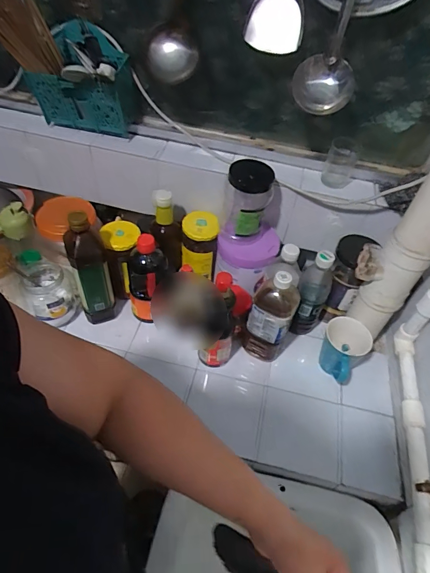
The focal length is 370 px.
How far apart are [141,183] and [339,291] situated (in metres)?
0.488

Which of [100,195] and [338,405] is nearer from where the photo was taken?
[338,405]

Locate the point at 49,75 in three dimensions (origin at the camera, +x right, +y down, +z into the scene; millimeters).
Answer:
(-310, -395, 703)

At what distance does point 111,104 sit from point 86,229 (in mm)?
249

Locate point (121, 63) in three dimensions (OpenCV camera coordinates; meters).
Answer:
(-0.179, -0.428, 0.719)

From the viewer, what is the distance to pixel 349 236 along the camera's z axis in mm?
781

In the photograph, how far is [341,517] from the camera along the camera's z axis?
659 mm

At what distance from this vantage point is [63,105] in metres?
0.759

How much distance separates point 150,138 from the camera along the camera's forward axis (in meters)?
0.818

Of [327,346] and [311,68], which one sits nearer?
[311,68]

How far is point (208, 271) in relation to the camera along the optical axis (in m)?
0.873

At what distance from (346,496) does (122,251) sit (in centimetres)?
61.9

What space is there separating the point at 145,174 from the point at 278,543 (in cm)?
69.3

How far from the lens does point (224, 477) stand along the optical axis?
368mm

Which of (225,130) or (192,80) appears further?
(225,130)

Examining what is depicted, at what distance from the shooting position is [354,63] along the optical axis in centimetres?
65.2

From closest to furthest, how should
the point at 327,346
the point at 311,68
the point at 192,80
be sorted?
the point at 311,68, the point at 192,80, the point at 327,346

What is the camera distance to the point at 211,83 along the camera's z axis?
70.5 centimetres

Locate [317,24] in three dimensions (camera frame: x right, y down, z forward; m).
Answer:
(0.173, -0.440, 0.629)

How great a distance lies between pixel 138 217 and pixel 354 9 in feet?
1.840

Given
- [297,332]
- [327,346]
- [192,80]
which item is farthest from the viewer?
[297,332]

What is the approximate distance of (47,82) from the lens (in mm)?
719

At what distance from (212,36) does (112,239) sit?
40.7cm
